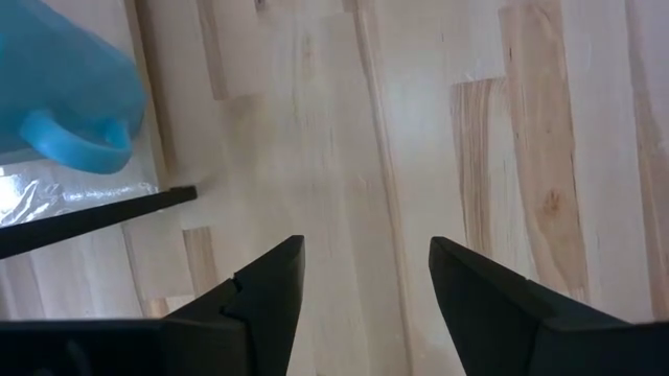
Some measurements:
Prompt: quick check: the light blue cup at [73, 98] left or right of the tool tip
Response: Left.

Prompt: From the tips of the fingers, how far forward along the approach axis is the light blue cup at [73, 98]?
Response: 64 mm.

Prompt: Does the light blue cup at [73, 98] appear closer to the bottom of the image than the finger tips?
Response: No.

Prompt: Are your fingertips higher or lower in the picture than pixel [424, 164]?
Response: Lower.

